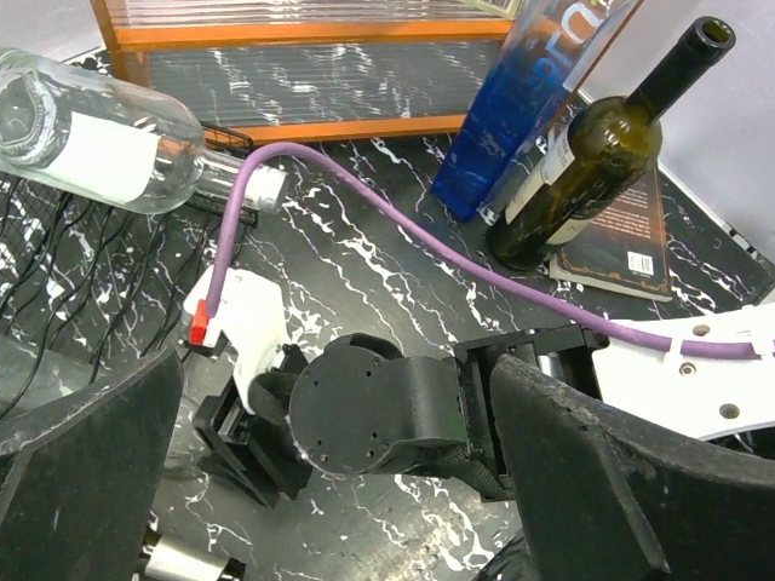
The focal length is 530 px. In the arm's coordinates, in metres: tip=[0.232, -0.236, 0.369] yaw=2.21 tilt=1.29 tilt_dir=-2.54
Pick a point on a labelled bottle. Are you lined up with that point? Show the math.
Labelled bottle: pixel (69, 127)
Spot straight below the gripper: (278, 470)
Error right in the image ≈ -0.170 m
Error up in the image ≈ 0.219 m
Image right, in the arm's axes = (cos(yaw), sin(yaw)) = (cos(2.21), sin(2.21)) = (-0.597, 0.803)
Image up, in the arm's axes = (-sin(yaw), cos(yaw)) = (-0.803, -0.597)
Move = error right × image right + error up × image up = -0.170 × (-0.597, 0.803) + 0.219 × (-0.803, -0.597) = (-0.074, -0.267) m
New position = tip + move = (0.232, -0.236) + (-0.074, -0.267) = (0.158, -0.503) m
Distance to move = √((-0.074)² + (-0.267)²) = 0.277 m
Lined up (within 0.02 m)? 0.277 ≥ 0.02, so no
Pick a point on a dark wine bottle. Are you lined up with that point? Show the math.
Dark wine bottle: pixel (601, 154)
Spot straight below the gripper: (278, 470)
Error right in the image ≈ 0.237 m
Error up in the image ≈ 0.226 m
Image right, in the arm's axes = (cos(yaw), sin(yaw)) = (cos(2.21), sin(2.21)) = (-0.597, 0.803)
Image up, in the arm's axes = (-sin(yaw), cos(yaw)) = (-0.803, -0.597)
Move = error right × image right + error up × image up = 0.237 × (-0.597, 0.803) + 0.226 × (-0.803, -0.597) = (-0.323, 0.055) m
New position = tip + move = (0.232, -0.236) + (-0.323, 0.055) = (-0.091, -0.181) m
Distance to move = √((-0.323)² + 0.055²) = 0.328 m
Lined up (within 0.02 m)? 0.328 ≥ 0.02, so no
